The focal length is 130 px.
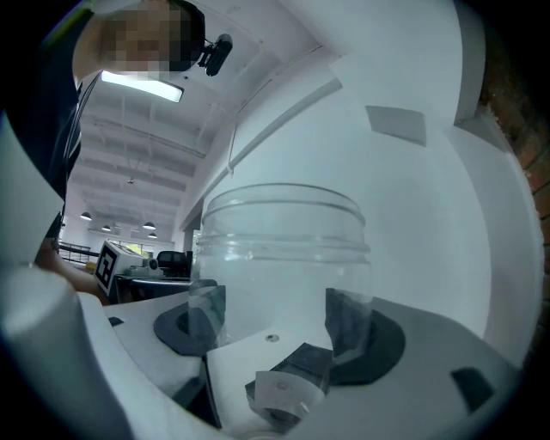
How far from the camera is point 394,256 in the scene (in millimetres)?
334

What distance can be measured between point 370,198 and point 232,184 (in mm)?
1219

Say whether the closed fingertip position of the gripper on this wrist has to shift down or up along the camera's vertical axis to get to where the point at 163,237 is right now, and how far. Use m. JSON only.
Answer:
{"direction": "down", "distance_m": 1.045}

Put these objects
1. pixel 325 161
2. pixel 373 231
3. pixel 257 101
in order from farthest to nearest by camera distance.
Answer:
pixel 257 101
pixel 325 161
pixel 373 231

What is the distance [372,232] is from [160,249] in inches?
385.70

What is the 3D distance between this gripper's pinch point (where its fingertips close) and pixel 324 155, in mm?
668

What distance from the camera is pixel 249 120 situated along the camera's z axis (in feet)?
4.063

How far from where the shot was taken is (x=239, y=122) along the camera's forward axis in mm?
1484

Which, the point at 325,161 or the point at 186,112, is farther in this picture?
the point at 186,112

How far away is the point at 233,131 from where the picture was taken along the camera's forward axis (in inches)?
59.15

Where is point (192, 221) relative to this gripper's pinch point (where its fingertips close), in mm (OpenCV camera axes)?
(-2526, -18, 3437)

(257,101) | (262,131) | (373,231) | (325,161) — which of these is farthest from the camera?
(257,101)

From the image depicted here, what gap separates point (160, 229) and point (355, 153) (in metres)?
9.284

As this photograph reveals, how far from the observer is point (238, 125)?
4.818 ft

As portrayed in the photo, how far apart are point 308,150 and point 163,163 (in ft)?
13.494

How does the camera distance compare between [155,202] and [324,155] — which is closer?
[324,155]

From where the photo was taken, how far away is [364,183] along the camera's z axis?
17.47 inches

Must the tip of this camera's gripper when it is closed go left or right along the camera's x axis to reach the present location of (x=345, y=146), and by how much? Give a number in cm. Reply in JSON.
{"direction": "right", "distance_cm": 33.7}

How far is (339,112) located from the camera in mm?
554

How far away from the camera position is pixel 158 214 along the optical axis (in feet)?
17.843

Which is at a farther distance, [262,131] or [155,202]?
[155,202]

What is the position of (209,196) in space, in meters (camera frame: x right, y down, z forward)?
(-1.022, -0.367, 1.856)

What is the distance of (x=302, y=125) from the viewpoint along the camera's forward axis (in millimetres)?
742

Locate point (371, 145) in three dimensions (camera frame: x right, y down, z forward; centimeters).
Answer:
(40.7, -31.6, 43.0)

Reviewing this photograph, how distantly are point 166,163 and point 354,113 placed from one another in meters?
4.333

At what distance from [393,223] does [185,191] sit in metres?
5.727

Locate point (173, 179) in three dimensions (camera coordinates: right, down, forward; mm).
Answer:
(-3656, -1465, 3816)
